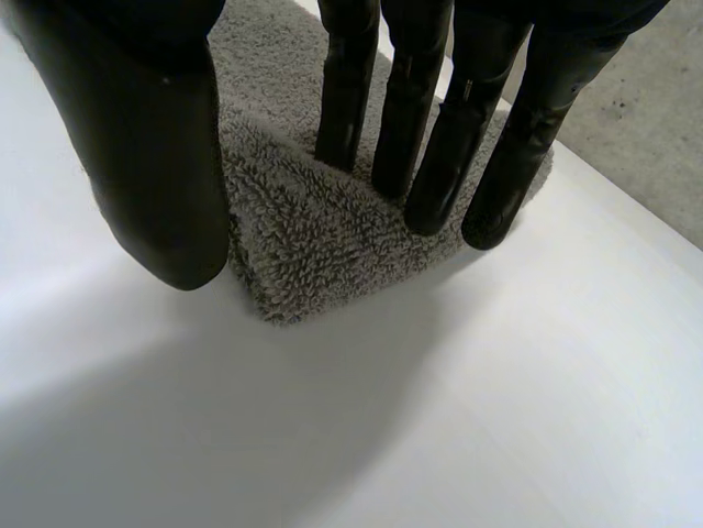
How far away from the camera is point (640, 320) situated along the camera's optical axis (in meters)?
0.33

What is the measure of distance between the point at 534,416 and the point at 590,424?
4.0cm

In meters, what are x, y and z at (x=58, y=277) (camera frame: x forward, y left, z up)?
(0.172, 0.116, -0.007)

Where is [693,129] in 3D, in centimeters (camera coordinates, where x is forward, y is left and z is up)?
(50.5, -40.8, 15.5)

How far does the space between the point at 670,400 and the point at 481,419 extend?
0.538 feet

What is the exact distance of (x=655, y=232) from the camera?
0.49 m

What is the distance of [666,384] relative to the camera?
0.961ft

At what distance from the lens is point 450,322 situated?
0.24 metres

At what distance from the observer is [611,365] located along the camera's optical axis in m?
0.28

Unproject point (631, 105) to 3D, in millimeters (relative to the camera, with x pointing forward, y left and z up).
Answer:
(537, -355, 194)

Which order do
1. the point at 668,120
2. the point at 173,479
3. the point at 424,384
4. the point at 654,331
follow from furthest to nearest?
the point at 668,120
the point at 654,331
the point at 424,384
the point at 173,479

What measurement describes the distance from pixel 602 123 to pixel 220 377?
59.0 centimetres

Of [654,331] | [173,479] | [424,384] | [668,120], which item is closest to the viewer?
[173,479]

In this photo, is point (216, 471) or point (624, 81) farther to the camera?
point (624, 81)

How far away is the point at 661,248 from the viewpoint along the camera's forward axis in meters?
0.46

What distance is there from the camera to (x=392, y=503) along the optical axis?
0.17 m

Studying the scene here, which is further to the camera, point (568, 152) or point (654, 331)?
point (568, 152)

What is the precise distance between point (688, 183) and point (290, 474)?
0.59 m

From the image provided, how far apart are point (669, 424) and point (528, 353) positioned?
10.5 centimetres

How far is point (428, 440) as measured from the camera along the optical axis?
0.19m

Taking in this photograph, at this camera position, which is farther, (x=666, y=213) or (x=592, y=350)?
(x=666, y=213)

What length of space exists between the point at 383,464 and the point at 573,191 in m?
0.40

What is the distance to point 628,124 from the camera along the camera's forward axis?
0.54 m
